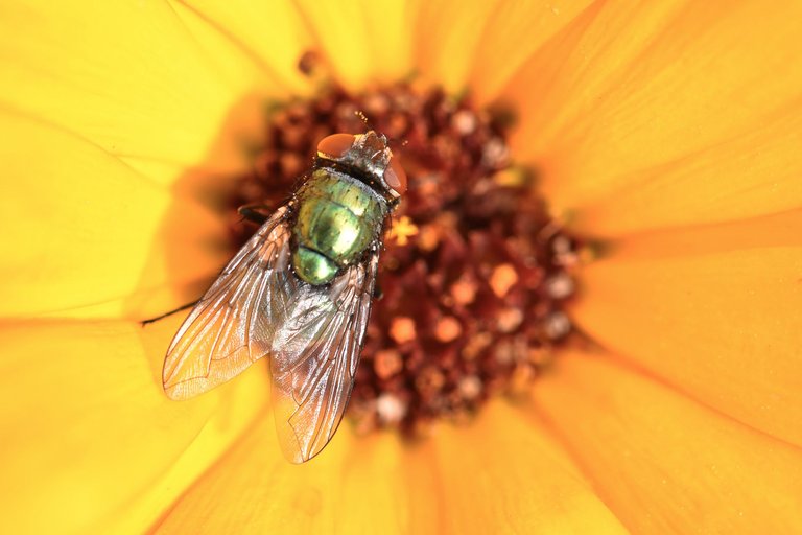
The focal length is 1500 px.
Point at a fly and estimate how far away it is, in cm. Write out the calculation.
Position in the image: (300, 294)
Endpoints: (284, 454), (375, 134)
Span in the image = sqrt((375 - 284)^2 + (454 - 134)^2) = 333 px
Actual span: about 1.1 cm
Depth = focal length * actual span / span in the image = 1500 * 1.1 / 333 = 5.0 cm
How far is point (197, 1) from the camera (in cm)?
4.6
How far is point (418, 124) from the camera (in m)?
0.052
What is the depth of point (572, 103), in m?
0.047
